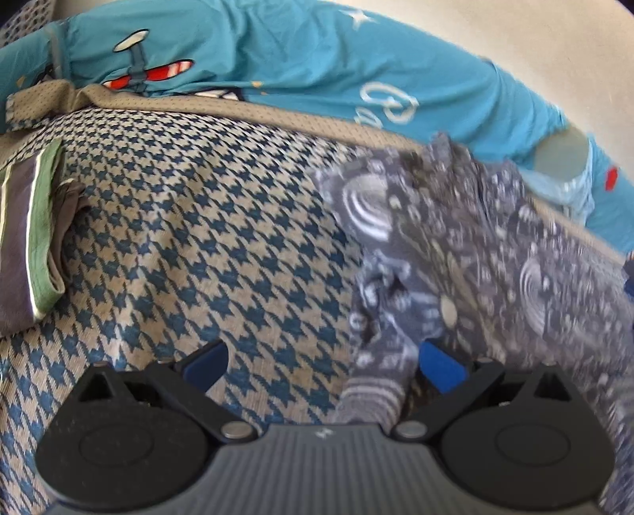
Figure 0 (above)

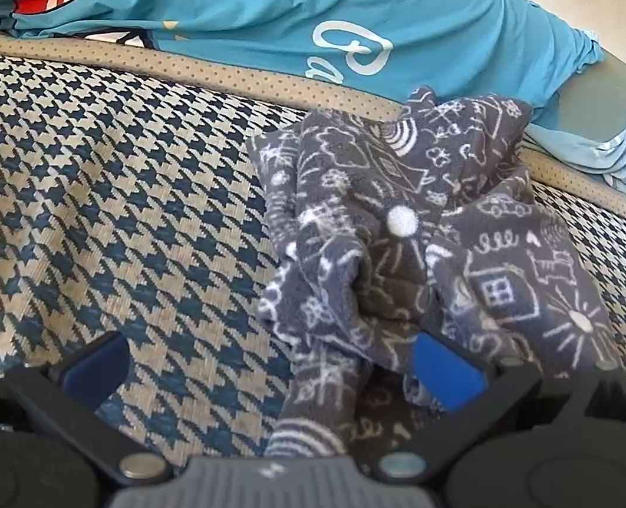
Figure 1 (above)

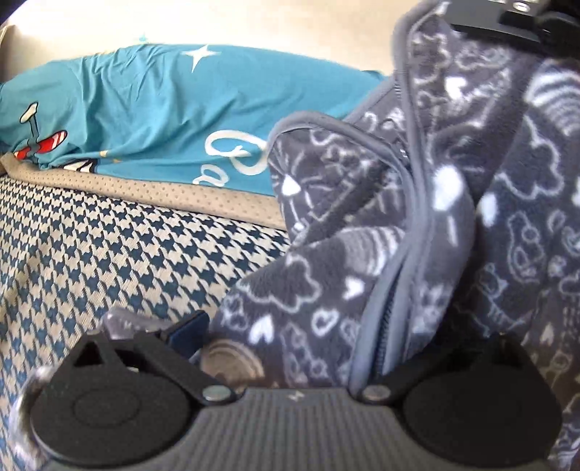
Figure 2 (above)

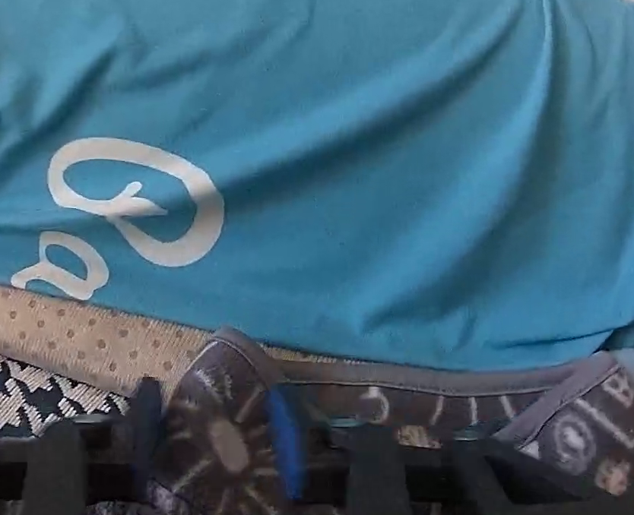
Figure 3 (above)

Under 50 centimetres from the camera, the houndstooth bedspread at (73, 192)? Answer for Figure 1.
yes
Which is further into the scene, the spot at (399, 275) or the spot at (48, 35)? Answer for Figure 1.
The spot at (48, 35) lies farther out.
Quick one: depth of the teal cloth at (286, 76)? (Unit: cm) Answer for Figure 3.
Its depth is about 18.5 centimetres.
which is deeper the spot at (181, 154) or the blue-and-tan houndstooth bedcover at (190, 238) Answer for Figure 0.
The spot at (181, 154), I'd say.
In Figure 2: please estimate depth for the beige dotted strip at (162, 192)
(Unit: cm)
Close to 26.5 centimetres.
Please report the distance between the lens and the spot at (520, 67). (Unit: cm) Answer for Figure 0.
That's 32.3 centimetres.
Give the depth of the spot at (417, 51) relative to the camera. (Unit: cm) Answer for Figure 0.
Around 29.0 centimetres.
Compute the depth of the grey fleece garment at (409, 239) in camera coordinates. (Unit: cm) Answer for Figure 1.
It's about 21.6 centimetres away.
